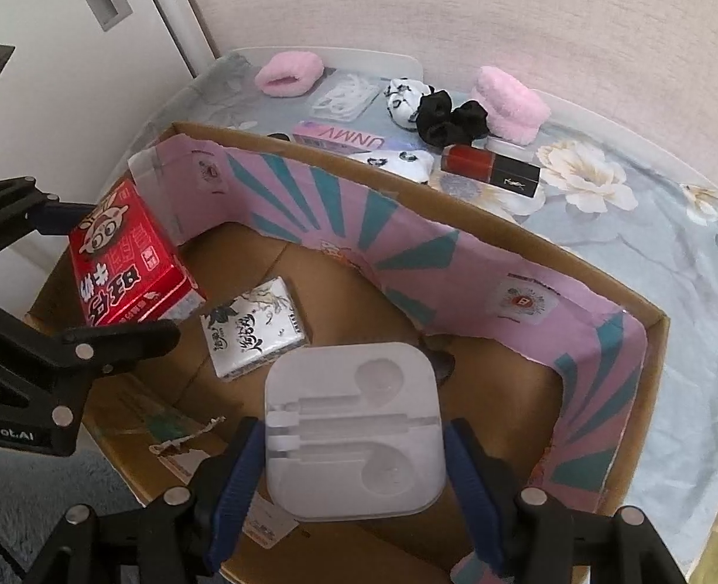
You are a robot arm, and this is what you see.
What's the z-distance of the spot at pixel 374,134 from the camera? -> roughly 12.2 in
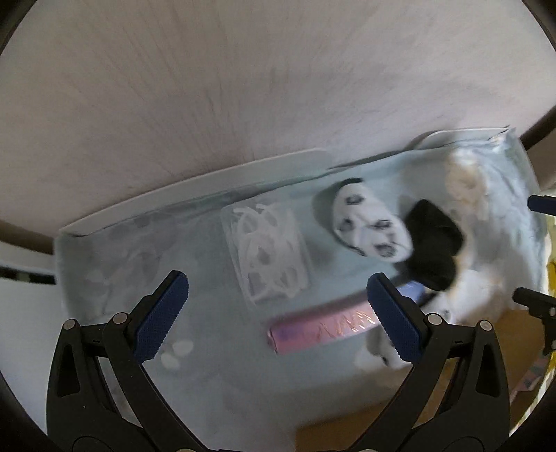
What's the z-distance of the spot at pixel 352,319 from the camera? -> roughly 5.4 in
